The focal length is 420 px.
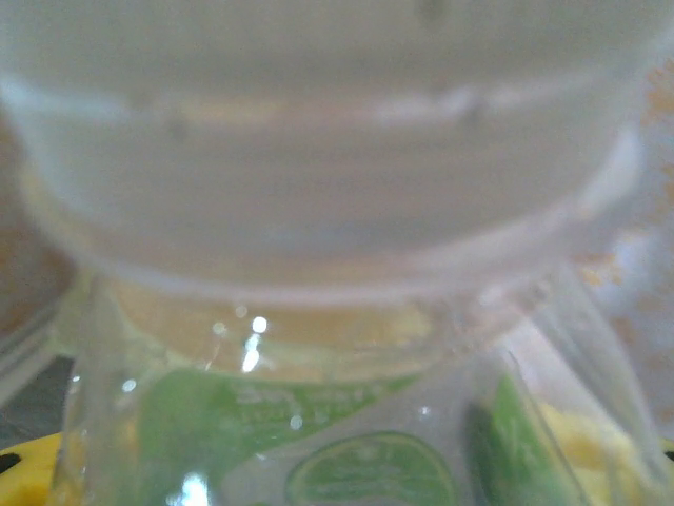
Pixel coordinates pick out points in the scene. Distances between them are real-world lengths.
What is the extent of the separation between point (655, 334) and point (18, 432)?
2.311 ft

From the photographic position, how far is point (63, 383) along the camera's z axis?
1.487 ft

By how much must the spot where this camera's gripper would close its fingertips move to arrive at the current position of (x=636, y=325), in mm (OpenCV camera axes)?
(362, 50, 395)

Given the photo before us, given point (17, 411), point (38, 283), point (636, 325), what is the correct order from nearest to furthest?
point (17, 411), point (636, 325), point (38, 283)

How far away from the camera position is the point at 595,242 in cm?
45.0

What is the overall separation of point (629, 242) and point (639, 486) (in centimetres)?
47.4

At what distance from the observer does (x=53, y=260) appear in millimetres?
528

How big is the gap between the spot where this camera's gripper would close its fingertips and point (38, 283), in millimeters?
571

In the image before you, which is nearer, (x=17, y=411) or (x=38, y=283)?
(x=17, y=411)

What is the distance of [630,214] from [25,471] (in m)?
0.51

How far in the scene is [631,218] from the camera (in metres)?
0.43

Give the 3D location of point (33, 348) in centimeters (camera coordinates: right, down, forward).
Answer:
(-34.3, 10.8, 47.1)

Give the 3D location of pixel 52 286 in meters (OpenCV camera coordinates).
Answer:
(-0.374, 0.043, 0.548)

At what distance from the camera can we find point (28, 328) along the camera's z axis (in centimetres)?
49.9

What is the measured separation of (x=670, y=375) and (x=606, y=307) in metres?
0.13

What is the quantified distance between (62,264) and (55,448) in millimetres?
574

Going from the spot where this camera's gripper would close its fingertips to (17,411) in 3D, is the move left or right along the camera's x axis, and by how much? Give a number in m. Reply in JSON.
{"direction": "left", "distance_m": 0.322}

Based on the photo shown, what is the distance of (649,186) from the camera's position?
404mm

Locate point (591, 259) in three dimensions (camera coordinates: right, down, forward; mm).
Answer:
(292, 7, 462)

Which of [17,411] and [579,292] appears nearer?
[17,411]

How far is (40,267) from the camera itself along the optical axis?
0.51 meters

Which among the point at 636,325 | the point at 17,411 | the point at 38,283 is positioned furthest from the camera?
the point at 38,283

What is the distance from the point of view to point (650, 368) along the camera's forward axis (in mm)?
514

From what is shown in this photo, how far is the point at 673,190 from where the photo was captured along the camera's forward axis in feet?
1.31

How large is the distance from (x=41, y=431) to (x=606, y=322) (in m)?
0.64
